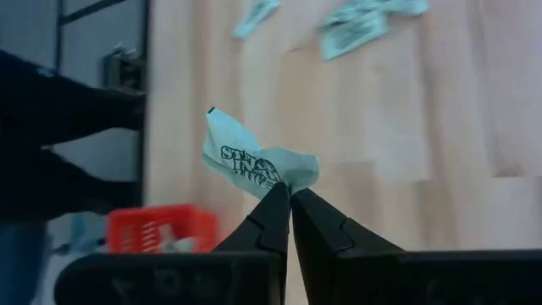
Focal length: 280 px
**If a grayscale depth render shows close things white and distant things black, which would be blacker, the pale green packet seen at (x=347, y=35) or the pale green-and-white packet seen at (x=257, y=168)?**
the pale green packet

**Of the two ends of the x-interval covering the pale green packet seen at (x=347, y=35) and the pale green-and-white packet seen at (x=257, y=168), which, right or left, is set by the pale green packet seen at (x=347, y=35)?**
right

**To bring the pale green packet seen at (x=347, y=35) toward the pale green-and-white packet seen at (x=257, y=168), should the gripper drag it leftward in the image?**
yes

